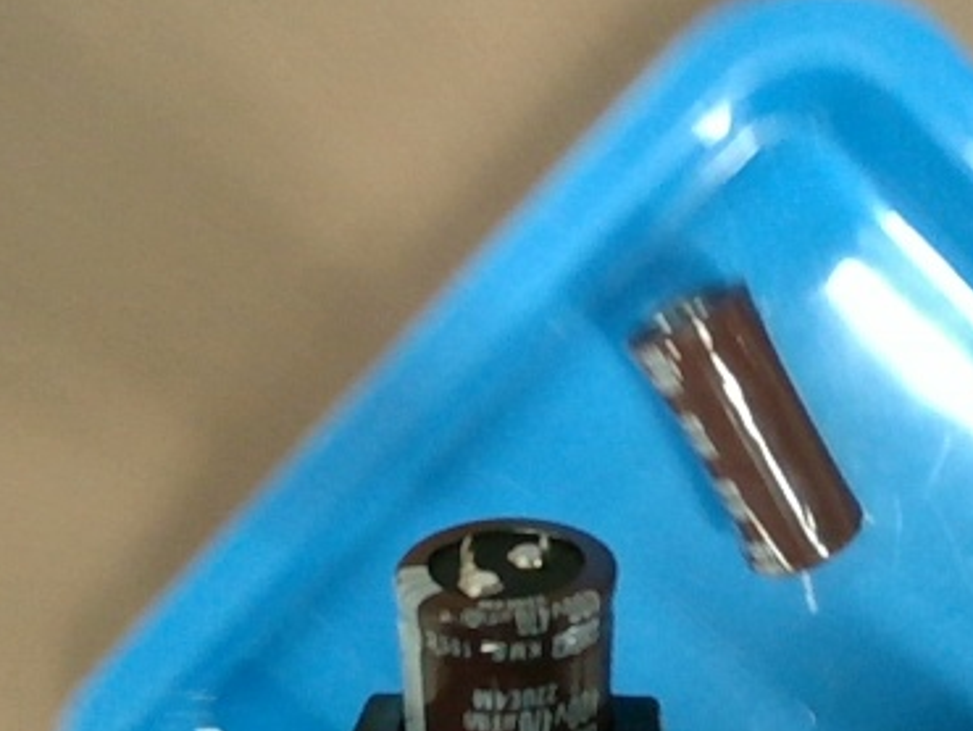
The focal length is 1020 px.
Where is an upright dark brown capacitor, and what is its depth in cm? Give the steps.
Position in the image: (506, 658)
Edge pixels: (406, 713), (606, 713)
Size in the image = 606 - 406 = 200 px
Actual size ≈ 2.7 cm
Depth = focal length · actual size / size in the image = 1020 · 2.7 / 200 = 13.8 cm
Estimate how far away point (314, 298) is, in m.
0.24
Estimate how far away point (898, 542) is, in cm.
24.5
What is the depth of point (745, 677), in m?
0.26
